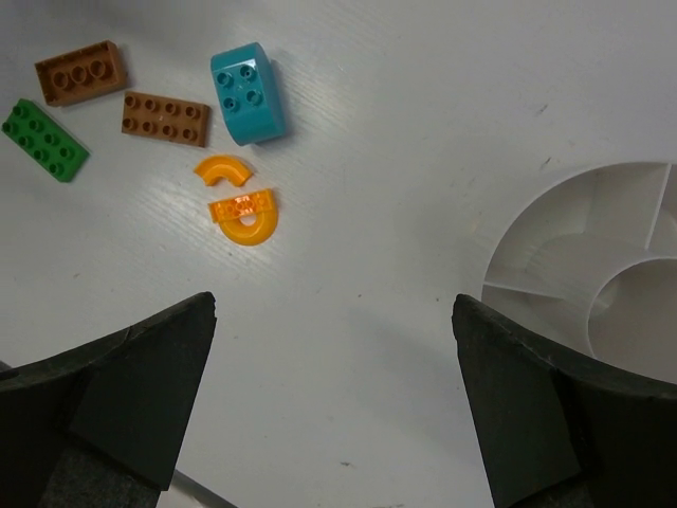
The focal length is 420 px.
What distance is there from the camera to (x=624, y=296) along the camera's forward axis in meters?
0.26

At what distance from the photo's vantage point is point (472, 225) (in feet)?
0.99

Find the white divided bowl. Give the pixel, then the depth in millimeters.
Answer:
(550, 212), 269 millimeters

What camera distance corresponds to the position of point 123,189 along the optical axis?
1.082ft

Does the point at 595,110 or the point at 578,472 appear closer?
the point at 578,472

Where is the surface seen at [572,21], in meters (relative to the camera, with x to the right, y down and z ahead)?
(0.151, -0.154, 0.275)

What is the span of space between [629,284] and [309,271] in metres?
0.21

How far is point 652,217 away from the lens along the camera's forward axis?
199 mm

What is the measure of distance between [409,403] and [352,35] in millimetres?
279

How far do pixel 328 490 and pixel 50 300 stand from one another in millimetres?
287

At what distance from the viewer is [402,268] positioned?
1.025 ft

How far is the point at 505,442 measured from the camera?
0.326 feet

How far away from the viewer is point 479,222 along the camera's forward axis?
0.987 feet

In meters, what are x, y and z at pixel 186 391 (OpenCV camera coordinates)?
(-0.049, 0.042, 0.125)

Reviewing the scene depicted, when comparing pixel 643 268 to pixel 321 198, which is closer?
pixel 643 268

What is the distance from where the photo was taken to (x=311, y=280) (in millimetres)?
322

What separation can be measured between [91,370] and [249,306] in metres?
0.25

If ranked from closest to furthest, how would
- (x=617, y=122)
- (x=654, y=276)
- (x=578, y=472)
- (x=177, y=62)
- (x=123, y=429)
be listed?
1. (x=578, y=472)
2. (x=123, y=429)
3. (x=654, y=276)
4. (x=617, y=122)
5. (x=177, y=62)

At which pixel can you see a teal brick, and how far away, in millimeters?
(246, 94), 267 millimeters
